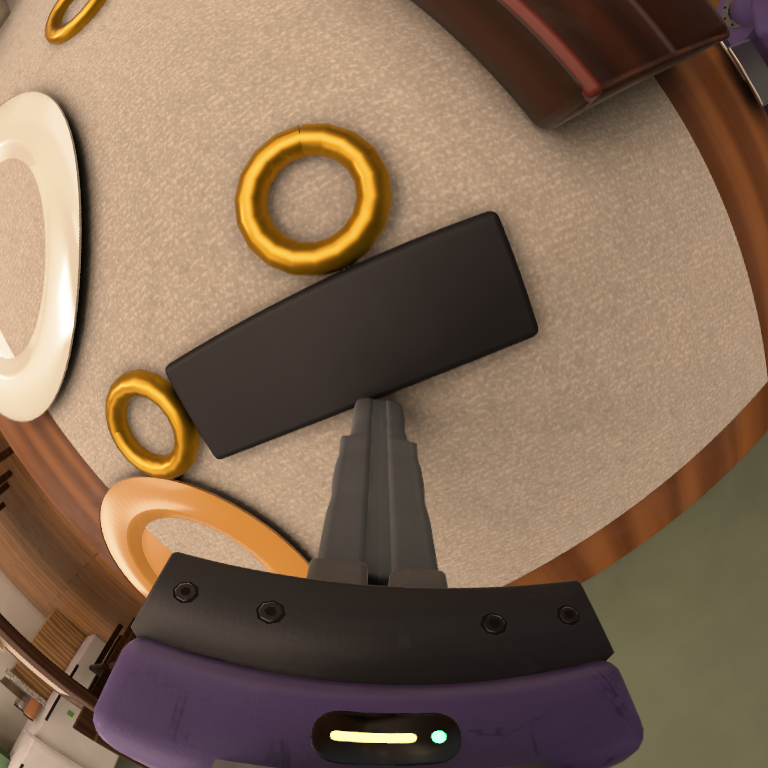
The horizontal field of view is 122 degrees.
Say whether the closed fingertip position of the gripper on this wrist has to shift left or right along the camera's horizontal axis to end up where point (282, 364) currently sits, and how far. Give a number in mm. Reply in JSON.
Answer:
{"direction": "left", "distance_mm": 43}

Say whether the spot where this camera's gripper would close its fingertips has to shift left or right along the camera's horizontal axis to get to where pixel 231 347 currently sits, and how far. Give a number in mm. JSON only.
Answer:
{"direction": "left", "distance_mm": 69}

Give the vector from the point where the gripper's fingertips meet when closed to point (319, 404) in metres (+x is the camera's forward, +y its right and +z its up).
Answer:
(-0.001, -0.027, 0.005)

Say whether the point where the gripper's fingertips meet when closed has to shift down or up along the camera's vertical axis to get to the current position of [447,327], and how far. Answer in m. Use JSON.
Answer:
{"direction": "up", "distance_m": 0.039}

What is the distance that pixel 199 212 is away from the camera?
0.475 feet

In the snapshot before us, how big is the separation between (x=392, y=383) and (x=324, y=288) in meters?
0.051

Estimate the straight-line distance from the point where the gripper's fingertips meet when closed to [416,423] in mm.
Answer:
22

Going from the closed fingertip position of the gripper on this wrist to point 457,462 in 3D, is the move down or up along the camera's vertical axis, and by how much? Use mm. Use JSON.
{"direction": "down", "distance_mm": 26}

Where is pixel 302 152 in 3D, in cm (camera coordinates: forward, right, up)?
(13.1, -3.5, 9.9)

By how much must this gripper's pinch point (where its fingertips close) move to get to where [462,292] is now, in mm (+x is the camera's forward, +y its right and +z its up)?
(-21, 36, 53)

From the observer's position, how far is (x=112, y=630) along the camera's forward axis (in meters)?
1.826

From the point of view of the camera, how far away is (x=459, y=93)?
0.123m

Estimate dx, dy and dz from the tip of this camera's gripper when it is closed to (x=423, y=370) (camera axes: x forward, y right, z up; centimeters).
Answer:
(-0.8, 2.0, 2.1)

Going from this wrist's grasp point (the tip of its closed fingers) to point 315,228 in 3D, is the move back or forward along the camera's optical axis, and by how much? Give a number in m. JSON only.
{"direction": "back", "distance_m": 0.020}

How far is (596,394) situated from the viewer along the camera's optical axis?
168mm

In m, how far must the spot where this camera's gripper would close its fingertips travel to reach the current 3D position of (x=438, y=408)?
0.030

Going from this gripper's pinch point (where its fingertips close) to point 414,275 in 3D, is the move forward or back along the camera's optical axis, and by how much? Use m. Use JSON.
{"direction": "back", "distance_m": 0.022}

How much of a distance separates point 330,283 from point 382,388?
0.052 m

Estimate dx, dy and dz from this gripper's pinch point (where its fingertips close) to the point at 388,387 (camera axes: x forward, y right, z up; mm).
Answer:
(-5, 5, 13)

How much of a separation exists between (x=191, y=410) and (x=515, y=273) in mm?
171
